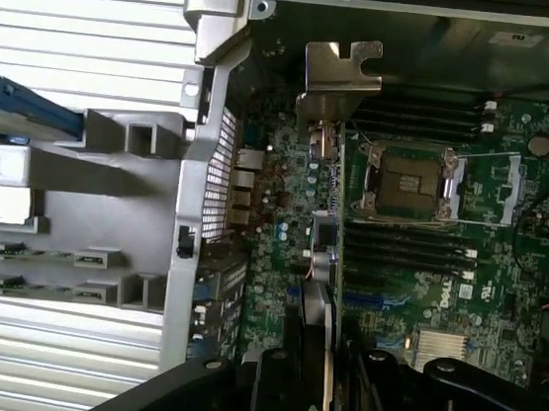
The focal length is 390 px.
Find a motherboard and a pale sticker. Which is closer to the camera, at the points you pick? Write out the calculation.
Motherboard: pixel (435, 287), depth ≈ 36.9 cm
Pale sticker: pixel (512, 40), depth ≈ 25.7 cm
Comparison: 25.7 < 36.9
Closer: pale sticker
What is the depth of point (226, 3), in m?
0.227
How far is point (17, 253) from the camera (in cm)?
40.1
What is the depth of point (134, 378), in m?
0.420
